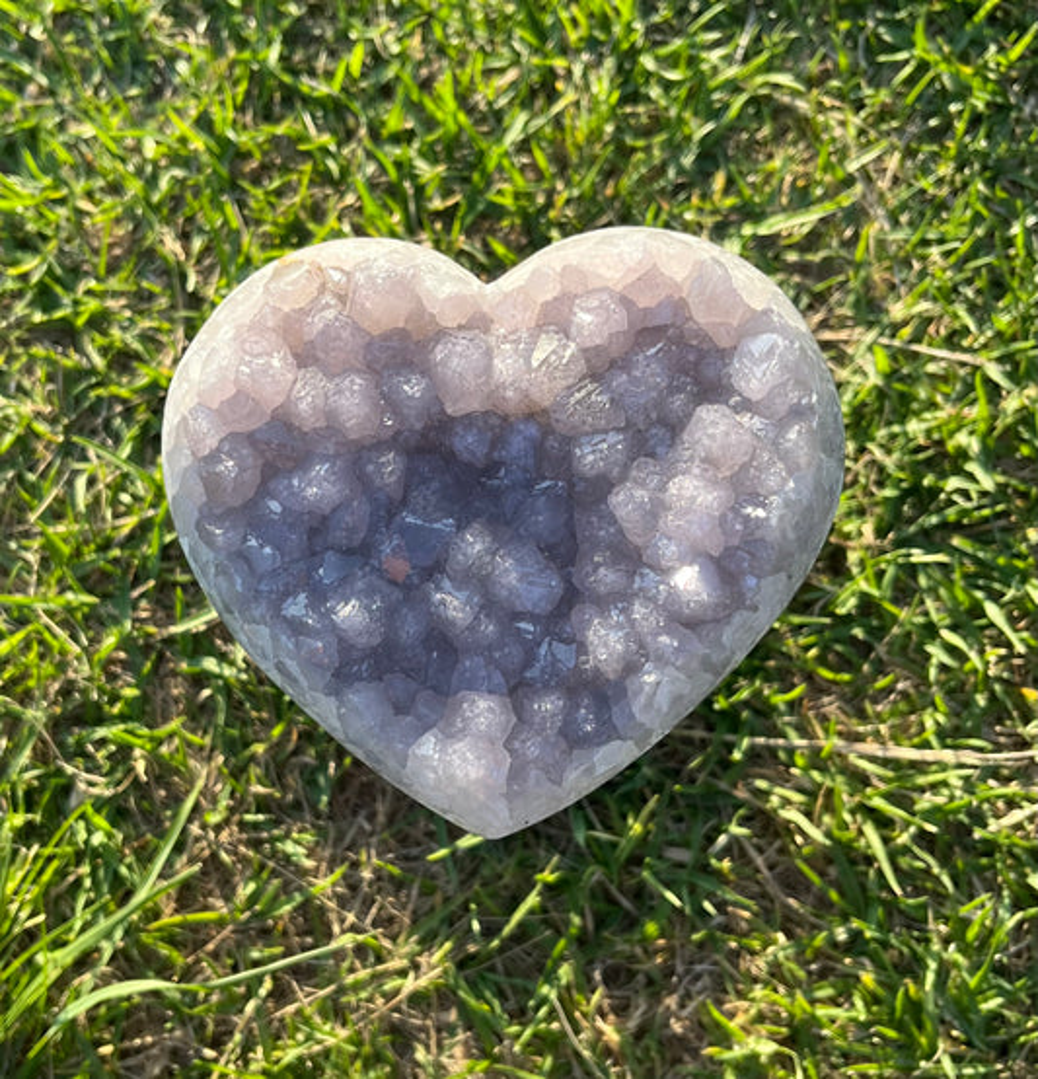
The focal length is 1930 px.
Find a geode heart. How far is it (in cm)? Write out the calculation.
Position in the image: (503, 497)
Endpoints: (176, 520), (842, 462)
Size in the image = √((842 − 176)² + (520 − 462)²) = 669 px
Physical size ≈ 10.3 cm
Depth = focal length × physical size ÷ size in the image = 1930 × 10.3 ÷ 669 = 29.7 cm
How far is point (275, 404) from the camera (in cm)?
29.6
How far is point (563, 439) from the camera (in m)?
0.30
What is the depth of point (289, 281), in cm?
30.2
